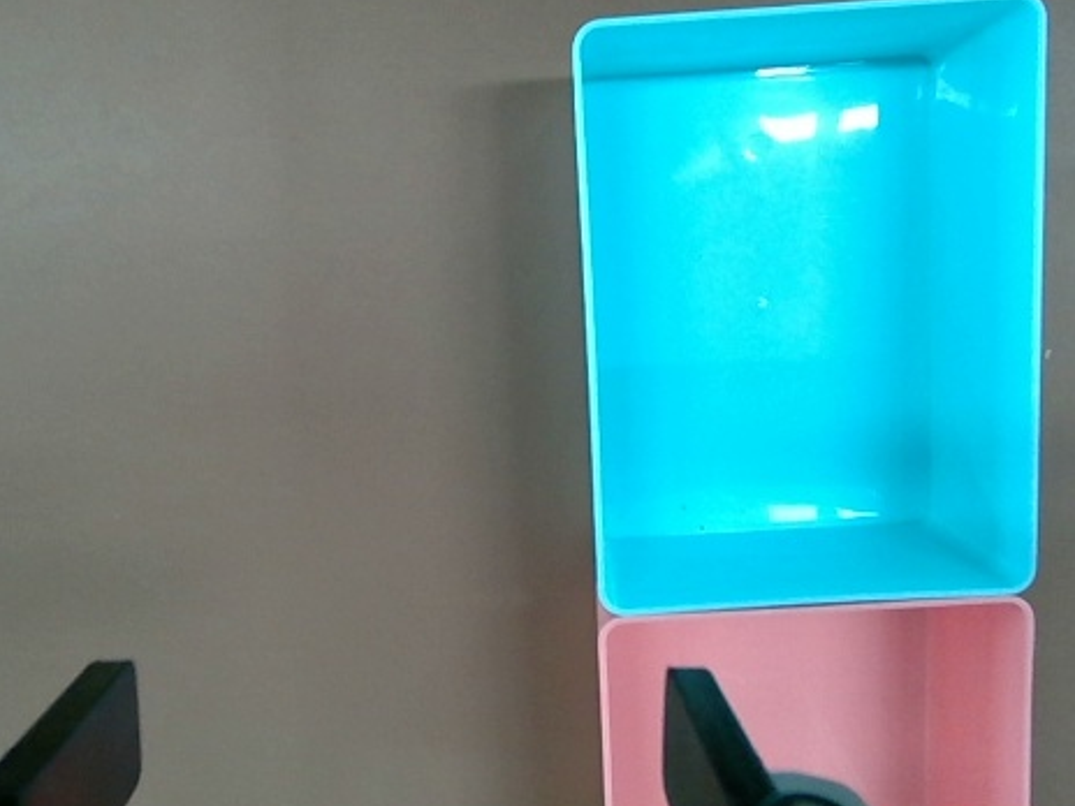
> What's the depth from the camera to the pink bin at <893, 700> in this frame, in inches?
23.6
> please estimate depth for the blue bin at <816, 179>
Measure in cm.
56.5
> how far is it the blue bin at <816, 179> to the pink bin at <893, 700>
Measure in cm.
35.2
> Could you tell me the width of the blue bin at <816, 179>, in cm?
25.0
